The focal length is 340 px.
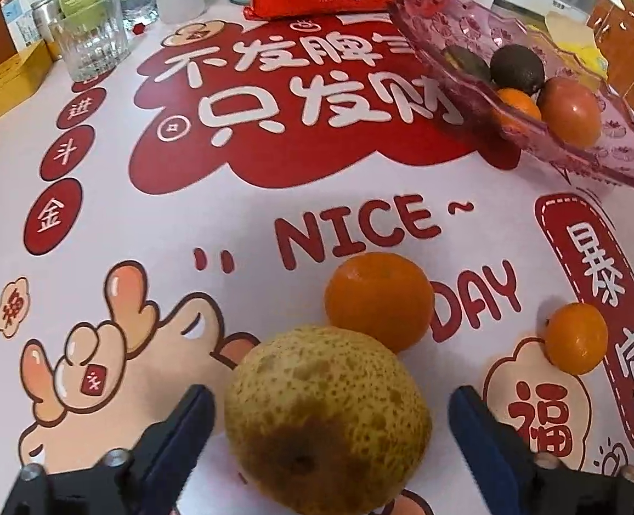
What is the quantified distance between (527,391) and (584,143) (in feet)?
0.72

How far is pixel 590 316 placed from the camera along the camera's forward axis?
130 mm

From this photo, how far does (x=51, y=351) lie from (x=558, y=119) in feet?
1.26

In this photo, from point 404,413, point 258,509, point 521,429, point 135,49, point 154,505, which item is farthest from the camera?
point 135,49

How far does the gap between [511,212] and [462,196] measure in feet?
0.12

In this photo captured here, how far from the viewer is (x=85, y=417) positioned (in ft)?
0.40

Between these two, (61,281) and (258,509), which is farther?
(61,281)

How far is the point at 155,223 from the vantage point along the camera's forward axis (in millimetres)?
173

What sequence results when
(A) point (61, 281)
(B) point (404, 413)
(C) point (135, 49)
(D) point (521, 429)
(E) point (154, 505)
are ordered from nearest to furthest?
1. (E) point (154, 505)
2. (B) point (404, 413)
3. (D) point (521, 429)
4. (A) point (61, 281)
5. (C) point (135, 49)

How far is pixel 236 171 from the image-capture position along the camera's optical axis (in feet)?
0.64

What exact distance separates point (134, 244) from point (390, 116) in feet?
0.63

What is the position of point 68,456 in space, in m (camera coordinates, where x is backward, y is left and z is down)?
(-0.109, 0.123, 0.091)

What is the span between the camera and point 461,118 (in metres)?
0.24

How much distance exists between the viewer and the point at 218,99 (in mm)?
231

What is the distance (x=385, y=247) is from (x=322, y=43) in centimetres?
24.0

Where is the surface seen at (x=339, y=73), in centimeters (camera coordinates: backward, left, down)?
(-25.7, -1.7, -15.8)

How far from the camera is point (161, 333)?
14.4cm

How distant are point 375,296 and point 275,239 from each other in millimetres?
68

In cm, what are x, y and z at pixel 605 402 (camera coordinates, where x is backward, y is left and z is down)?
(-13.6, -17.9, 8.2)

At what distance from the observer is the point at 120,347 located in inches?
5.47

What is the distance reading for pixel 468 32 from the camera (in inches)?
10.64

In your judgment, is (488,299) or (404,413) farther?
(488,299)

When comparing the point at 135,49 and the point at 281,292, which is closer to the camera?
the point at 281,292
